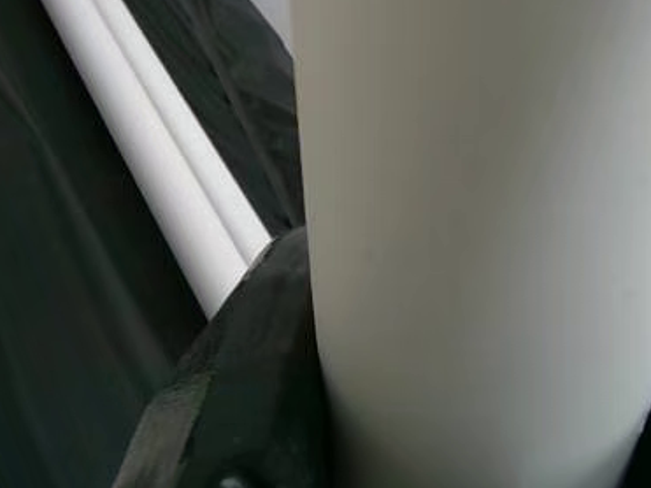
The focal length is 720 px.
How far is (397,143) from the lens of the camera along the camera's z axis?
54 millimetres

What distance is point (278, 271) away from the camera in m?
0.074

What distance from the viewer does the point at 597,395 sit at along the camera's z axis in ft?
0.190

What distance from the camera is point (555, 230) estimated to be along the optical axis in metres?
0.052

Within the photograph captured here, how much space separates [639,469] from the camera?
65 mm

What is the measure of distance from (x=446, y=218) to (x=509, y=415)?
0.018m

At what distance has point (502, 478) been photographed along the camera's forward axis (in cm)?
6.2

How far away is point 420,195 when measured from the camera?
54 millimetres

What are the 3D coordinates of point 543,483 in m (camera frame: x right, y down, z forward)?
(0.019, 0.021, 0.063)

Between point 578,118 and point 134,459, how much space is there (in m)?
0.046

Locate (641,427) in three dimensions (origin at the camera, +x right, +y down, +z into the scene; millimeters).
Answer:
(29, 17, 64)

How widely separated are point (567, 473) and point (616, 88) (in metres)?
0.034

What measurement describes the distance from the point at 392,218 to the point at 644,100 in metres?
0.021

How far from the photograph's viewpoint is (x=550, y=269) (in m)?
0.053

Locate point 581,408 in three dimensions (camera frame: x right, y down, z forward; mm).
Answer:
(21, 14, 58)

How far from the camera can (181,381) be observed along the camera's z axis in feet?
0.212
